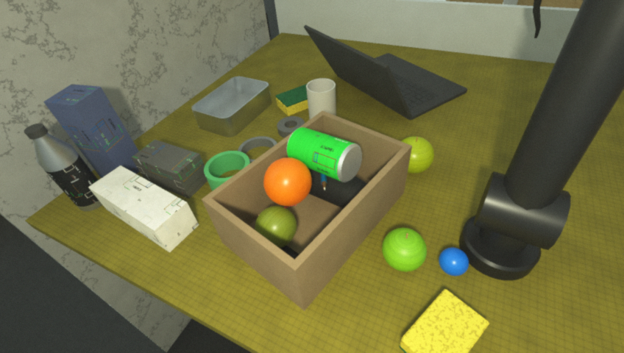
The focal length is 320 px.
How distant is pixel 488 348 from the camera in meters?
0.427

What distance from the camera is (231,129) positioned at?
2.624ft

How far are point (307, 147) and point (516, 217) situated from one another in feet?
1.036

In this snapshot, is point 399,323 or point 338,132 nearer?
point 399,323

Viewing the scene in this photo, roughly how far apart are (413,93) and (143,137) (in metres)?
0.733

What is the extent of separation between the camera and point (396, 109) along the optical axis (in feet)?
2.689

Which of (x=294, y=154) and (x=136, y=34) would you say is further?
(x=136, y=34)

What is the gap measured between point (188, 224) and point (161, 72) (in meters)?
0.576

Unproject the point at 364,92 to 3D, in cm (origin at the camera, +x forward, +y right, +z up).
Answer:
(91.3, 15.0, 24.1)

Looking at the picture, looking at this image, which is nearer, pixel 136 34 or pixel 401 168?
pixel 401 168

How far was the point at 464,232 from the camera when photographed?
52.0 centimetres

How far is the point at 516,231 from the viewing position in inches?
16.86

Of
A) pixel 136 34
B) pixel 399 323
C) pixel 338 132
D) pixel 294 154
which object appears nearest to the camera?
pixel 399 323

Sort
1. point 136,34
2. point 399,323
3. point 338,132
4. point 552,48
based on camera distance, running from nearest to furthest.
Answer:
point 399,323 < point 338,132 < point 136,34 < point 552,48

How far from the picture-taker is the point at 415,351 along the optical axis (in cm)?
40.4

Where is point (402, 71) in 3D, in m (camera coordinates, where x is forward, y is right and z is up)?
(0.967, 0.273, 0.317)

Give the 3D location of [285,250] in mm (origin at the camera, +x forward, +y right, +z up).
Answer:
(537, -45, -124)

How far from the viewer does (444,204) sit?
0.605m

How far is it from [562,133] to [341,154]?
27.1cm

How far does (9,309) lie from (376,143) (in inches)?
75.77

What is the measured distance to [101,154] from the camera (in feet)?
2.178

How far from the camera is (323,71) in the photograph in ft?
3.388

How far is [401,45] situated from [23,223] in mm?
1194
